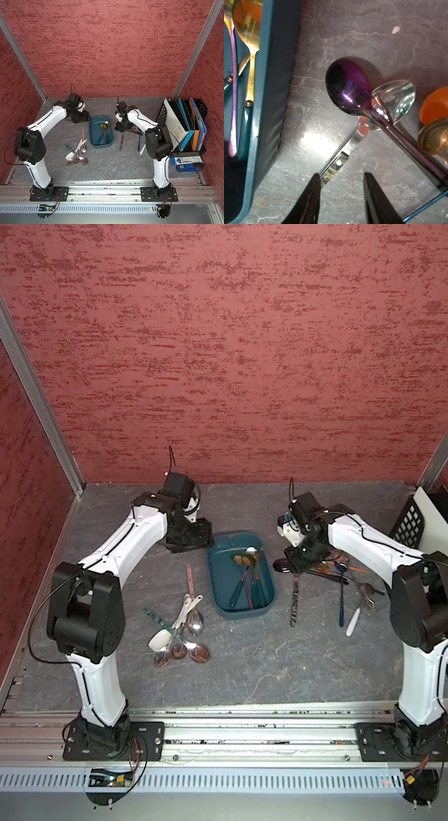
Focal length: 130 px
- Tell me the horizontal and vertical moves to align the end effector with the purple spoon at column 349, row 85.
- Right 0.006 meters, up 0.053 meters.
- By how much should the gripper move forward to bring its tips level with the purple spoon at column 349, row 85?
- 0.057 meters.
